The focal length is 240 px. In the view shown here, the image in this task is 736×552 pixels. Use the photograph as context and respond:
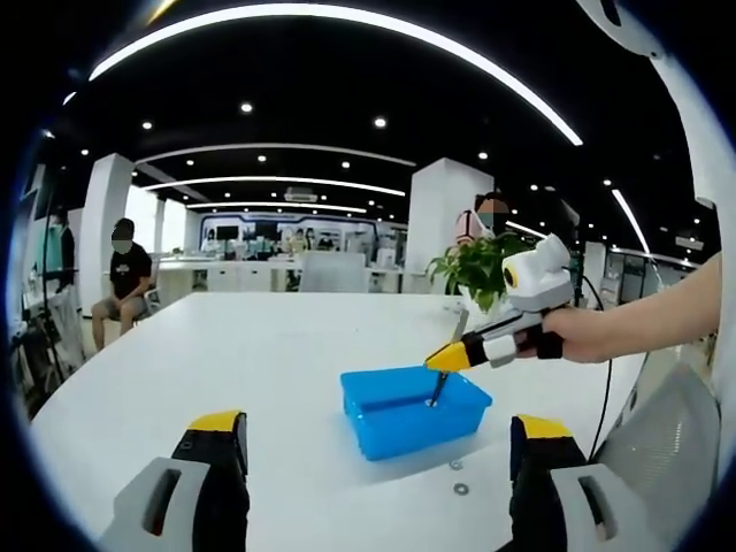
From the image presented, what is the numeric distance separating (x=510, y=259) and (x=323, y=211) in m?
5.032

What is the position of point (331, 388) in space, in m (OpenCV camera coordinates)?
(-0.080, 0.141, 0.363)

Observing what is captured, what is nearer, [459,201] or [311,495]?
[311,495]

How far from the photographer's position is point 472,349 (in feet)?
0.767

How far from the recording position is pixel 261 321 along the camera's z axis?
645mm

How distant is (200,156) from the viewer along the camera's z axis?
2.752 m

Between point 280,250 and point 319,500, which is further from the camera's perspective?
point 280,250

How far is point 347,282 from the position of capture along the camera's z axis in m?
1.851

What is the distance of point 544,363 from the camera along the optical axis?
0.488m

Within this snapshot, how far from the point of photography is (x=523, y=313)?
240mm

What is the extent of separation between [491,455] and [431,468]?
78 millimetres

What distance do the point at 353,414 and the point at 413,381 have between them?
0.124 metres

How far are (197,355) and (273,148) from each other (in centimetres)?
397.4

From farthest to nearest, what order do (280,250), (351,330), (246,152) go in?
(280,250) → (246,152) → (351,330)

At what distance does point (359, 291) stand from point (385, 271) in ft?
4.551

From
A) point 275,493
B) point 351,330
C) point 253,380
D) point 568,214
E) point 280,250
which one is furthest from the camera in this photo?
point 280,250

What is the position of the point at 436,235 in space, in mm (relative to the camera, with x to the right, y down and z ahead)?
(734, -873, 3142)

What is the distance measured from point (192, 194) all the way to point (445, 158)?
5.497 metres

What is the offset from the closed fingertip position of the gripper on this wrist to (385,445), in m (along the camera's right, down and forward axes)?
(0.000, 0.092, 0.103)

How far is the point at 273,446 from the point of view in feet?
0.711

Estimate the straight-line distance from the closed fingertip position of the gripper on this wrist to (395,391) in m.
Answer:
0.236

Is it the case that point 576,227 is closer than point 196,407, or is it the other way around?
point 196,407

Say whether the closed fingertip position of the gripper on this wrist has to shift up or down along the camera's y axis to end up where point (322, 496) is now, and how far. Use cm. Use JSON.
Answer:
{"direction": "down", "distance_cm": 12.3}

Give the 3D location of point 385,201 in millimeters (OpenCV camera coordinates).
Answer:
(77, -2025, 4730)

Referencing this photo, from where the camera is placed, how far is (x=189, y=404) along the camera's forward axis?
0.239 m

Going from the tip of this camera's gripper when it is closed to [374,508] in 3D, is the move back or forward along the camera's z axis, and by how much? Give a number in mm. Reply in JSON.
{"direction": "forward", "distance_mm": 42}

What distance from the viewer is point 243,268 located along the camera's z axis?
91.37 inches
